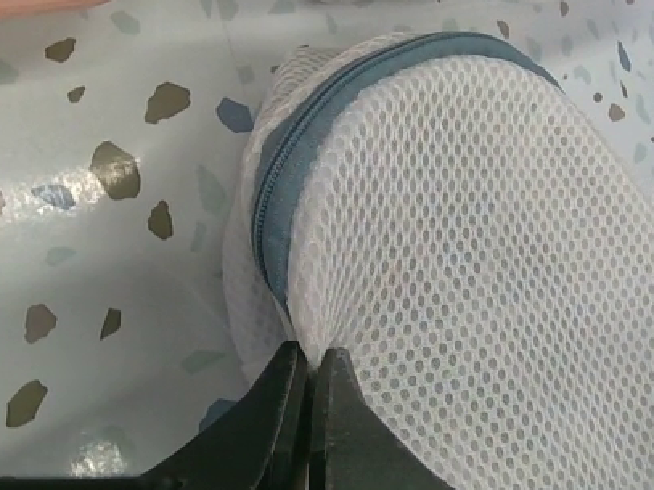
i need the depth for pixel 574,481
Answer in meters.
Close to 0.178 m.
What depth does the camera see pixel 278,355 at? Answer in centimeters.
It's 13.1 cm away.
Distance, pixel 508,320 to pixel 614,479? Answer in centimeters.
Just about 6.0 cm.
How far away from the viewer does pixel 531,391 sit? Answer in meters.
I'd estimate 0.176 m.
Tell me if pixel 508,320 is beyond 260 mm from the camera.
no
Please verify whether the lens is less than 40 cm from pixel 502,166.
yes
